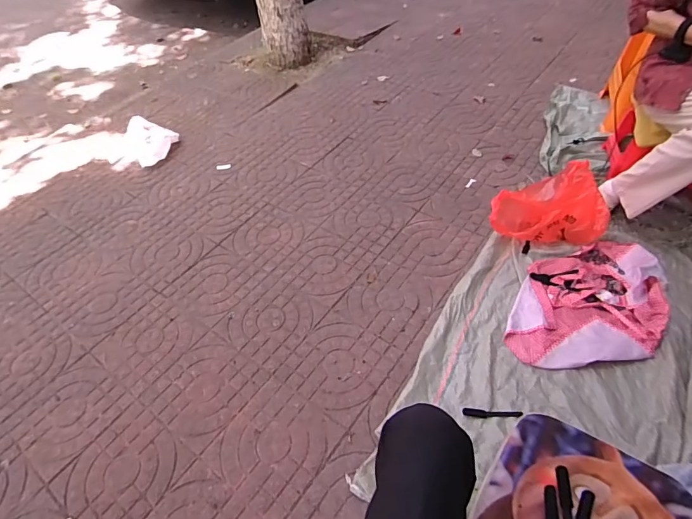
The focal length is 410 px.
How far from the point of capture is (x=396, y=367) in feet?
3.557

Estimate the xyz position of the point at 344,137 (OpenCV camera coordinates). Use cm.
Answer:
(-0.7, -53.4, 179.7)

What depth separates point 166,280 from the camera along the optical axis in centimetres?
135.7

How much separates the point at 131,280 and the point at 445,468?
3.993 feet

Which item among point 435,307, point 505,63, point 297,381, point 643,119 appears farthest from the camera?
point 505,63

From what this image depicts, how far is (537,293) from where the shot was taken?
1.185 metres

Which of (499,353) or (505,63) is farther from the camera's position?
(505,63)

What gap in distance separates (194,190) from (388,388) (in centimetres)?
111.8

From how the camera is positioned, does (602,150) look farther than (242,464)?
Yes

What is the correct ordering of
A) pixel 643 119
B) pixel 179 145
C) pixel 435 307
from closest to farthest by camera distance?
pixel 435 307 → pixel 643 119 → pixel 179 145

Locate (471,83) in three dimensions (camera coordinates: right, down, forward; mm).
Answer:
(616, -866, 2031)

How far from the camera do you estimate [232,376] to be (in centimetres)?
109.8

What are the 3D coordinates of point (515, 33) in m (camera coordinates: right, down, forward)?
(0.964, -1.285, 2.346)

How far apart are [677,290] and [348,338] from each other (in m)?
0.981

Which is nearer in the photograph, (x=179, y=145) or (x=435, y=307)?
(x=435, y=307)

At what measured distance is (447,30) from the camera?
2443 millimetres

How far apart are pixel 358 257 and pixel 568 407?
70.7 centimetres

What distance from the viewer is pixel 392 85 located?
2.064 metres

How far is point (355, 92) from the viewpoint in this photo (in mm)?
2047

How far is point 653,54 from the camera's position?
1.212m

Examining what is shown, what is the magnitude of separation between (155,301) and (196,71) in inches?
64.58

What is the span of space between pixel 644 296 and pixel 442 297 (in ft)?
1.824

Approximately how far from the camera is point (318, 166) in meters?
1.687
